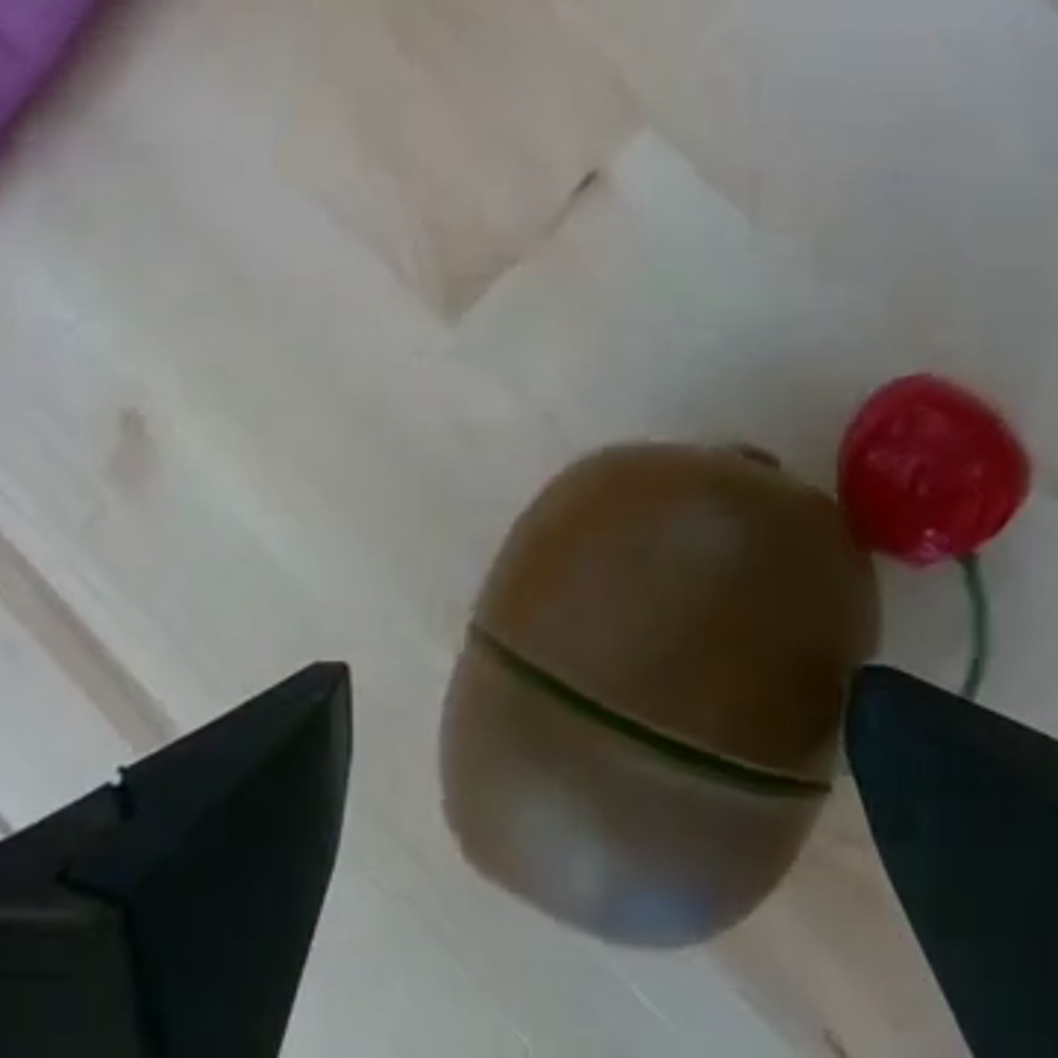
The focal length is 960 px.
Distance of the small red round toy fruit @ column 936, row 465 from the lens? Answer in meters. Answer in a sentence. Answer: From where the picture was taken, the small red round toy fruit @ column 936, row 465 is about 0.124m away.
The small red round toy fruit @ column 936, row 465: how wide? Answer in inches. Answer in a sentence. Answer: Side to side, the width of the small red round toy fruit @ column 936, row 465 is about 0.9in.
